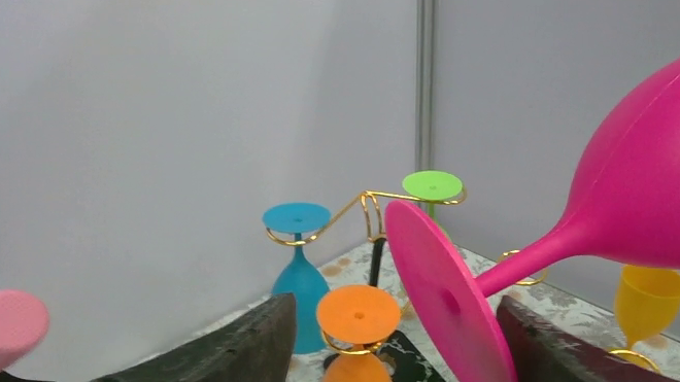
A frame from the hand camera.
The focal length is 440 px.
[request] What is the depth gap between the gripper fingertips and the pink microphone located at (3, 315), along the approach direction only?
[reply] 4.3 centimeters
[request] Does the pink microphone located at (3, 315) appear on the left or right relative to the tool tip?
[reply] left
